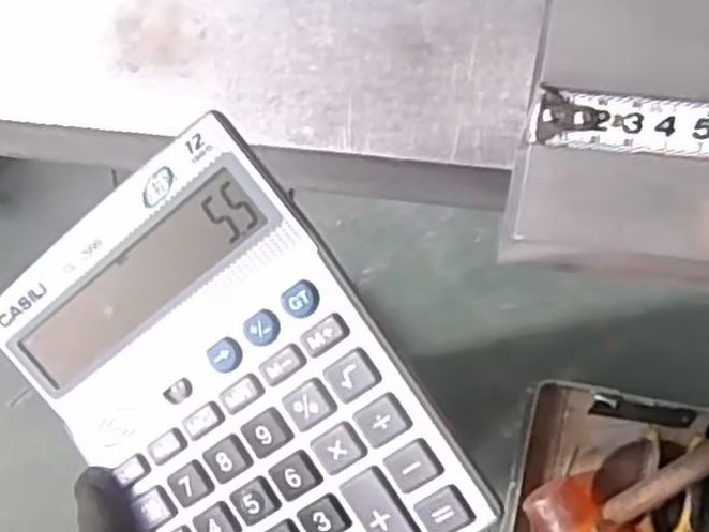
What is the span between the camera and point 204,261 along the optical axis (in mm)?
322

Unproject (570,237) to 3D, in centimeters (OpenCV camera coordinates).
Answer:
(7.0, -0.9, 27.4)

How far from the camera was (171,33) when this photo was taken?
420 mm

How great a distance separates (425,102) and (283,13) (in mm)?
86

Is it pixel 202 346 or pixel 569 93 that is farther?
pixel 202 346

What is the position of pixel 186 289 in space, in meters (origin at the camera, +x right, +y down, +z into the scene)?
(-0.070, 0.010, 0.325)

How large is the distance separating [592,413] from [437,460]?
0.549 m

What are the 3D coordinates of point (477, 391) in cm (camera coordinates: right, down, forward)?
(13.7, 14.3, 91.5)

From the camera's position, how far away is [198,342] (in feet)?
1.066

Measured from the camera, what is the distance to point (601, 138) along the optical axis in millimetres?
273

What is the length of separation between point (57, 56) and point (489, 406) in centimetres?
63.4

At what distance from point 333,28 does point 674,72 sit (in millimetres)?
186

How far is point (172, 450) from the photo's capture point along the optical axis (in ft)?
1.084

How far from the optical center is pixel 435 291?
3.064 ft

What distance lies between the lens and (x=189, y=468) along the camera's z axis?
1.073 feet

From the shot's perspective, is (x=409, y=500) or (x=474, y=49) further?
(x=474, y=49)

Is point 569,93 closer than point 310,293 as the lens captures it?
Yes

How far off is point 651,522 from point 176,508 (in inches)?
22.97

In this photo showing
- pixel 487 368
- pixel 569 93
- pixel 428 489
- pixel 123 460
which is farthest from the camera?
pixel 487 368

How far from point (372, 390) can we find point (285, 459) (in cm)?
4.7

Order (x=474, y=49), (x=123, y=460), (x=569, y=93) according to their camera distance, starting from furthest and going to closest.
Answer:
(x=474, y=49), (x=123, y=460), (x=569, y=93)

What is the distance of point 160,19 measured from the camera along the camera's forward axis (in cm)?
42.2

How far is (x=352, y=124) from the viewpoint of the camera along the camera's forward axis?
1.333 ft
